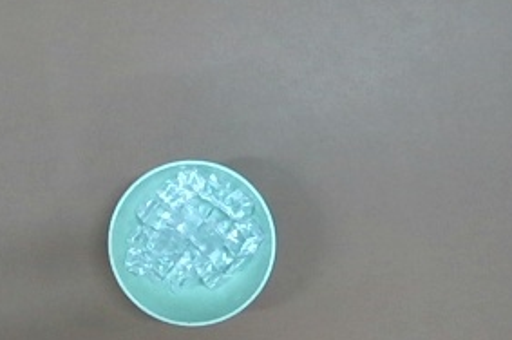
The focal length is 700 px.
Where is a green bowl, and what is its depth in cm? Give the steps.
Location: (198, 304)
Edge pixels: (109, 244), (275, 244)
Apparent size = 275 - 109 = 166 px
True size ~ 13.5 cm
Distance from the camera = focal length * true size / apparent size = 700 * 13.5 / 166 = 56.9 cm
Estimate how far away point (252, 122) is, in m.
0.607
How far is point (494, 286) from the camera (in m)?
0.619
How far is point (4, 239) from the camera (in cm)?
61.2
